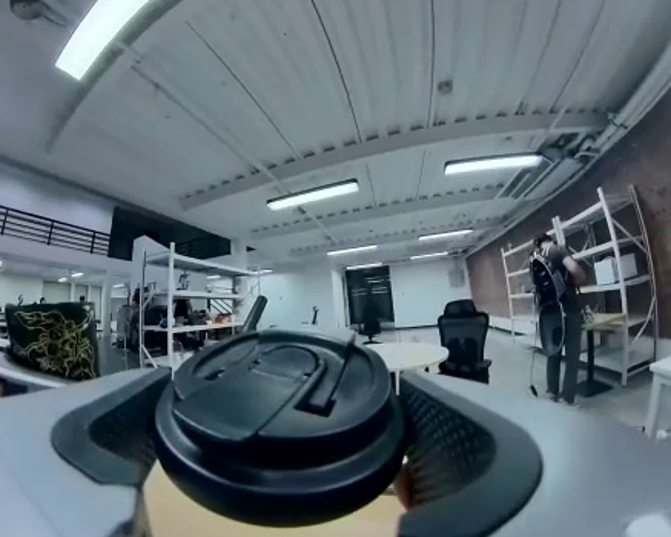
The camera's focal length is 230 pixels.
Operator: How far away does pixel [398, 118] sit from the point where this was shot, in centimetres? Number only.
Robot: 199.8
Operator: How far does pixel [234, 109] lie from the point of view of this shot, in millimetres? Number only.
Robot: 1568
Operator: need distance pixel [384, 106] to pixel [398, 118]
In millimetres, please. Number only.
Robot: 238
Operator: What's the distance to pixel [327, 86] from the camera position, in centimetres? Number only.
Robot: 153.9
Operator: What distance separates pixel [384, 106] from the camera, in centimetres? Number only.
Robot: 182.3
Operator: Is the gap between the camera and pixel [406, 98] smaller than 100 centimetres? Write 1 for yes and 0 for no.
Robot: 0
